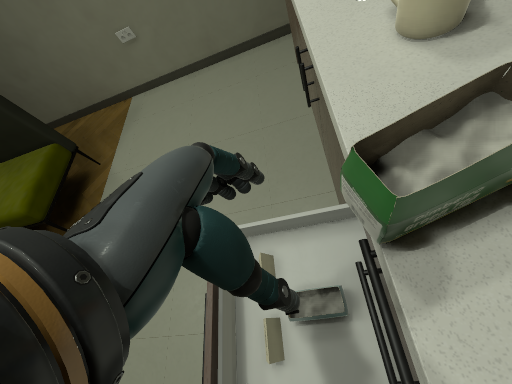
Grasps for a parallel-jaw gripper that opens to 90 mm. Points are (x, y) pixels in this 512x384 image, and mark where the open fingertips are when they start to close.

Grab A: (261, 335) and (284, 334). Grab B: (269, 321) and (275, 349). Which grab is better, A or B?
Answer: A

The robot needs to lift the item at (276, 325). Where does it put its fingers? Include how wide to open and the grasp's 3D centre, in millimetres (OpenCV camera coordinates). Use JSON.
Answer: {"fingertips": [[260, 338], [285, 332]], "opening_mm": 65, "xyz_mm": [41, 350, 560]}

